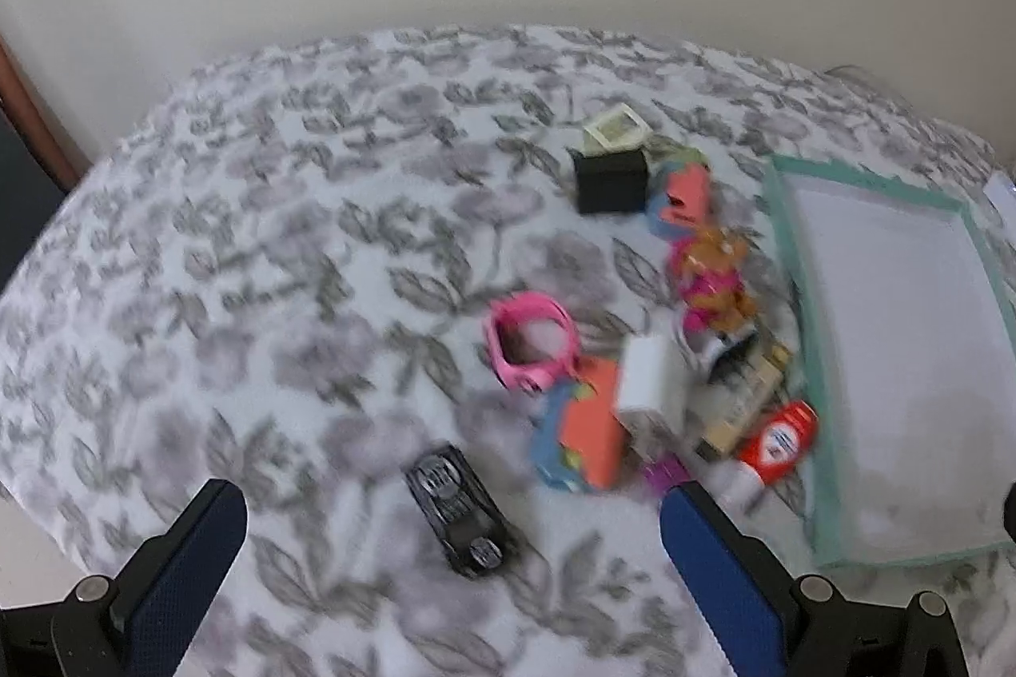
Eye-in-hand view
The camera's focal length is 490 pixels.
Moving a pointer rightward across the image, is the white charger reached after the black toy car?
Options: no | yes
yes
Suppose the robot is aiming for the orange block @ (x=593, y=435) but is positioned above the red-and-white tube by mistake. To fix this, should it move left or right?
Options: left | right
left
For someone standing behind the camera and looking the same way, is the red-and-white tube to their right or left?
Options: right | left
right
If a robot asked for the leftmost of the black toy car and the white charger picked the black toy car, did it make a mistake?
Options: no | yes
no
